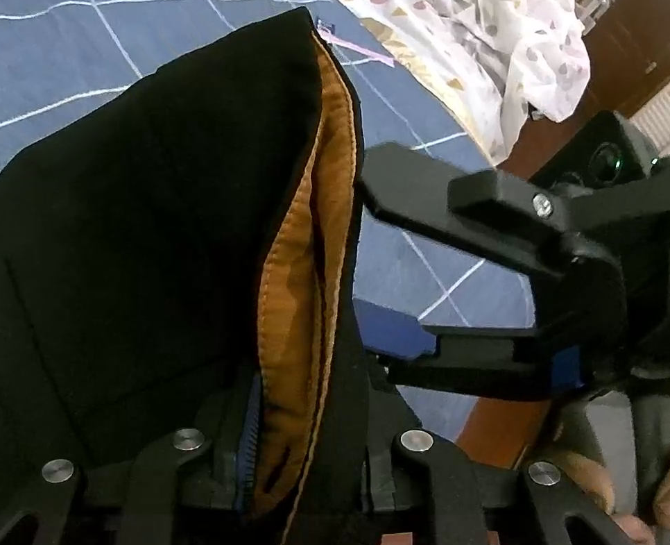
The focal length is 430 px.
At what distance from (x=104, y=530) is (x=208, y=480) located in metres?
0.024

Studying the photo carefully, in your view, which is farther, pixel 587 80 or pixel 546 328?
pixel 587 80

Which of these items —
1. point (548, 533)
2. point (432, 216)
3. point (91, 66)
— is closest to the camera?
point (548, 533)

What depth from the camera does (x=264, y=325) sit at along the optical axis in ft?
0.298

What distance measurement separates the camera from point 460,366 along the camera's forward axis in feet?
0.533

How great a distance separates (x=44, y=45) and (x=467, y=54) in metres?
0.776

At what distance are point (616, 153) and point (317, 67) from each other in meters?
0.125

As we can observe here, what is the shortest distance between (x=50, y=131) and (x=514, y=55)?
0.830 m

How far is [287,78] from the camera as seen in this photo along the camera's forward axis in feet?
0.336

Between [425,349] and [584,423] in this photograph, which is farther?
[425,349]

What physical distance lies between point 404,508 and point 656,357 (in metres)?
0.109

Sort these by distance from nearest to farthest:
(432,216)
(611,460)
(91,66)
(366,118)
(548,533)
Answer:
(548,533) < (432,216) < (611,460) < (91,66) < (366,118)

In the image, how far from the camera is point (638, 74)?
9.138ft

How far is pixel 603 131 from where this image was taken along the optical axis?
0.479 feet

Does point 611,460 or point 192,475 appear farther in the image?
point 611,460

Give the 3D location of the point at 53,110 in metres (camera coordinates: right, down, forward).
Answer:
(-0.181, -0.103, 0.217)

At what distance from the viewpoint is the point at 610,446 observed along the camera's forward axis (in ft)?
0.376

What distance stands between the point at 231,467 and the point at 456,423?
0.795 ft

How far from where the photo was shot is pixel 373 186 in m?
0.081

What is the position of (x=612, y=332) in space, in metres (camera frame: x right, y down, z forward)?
(0.086, 0.020, 0.111)

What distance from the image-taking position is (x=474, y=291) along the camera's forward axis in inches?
13.82

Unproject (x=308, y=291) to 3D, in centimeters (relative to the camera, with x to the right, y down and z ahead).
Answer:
(-0.6, 0.4, 9.3)

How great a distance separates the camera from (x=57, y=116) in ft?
0.713
